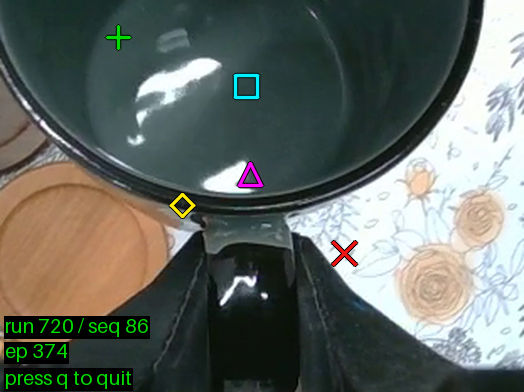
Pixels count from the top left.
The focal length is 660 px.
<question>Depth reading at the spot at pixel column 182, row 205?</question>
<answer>0.109 meters</answer>
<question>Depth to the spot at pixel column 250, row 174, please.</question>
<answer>0.170 meters</answer>
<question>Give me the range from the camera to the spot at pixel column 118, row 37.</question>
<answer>0.163 meters</answer>
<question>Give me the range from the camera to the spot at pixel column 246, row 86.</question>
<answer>0.173 meters</answer>
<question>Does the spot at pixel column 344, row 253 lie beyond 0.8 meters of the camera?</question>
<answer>Nope</answer>
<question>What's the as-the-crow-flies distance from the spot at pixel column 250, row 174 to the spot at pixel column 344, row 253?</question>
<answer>0.175 meters</answer>
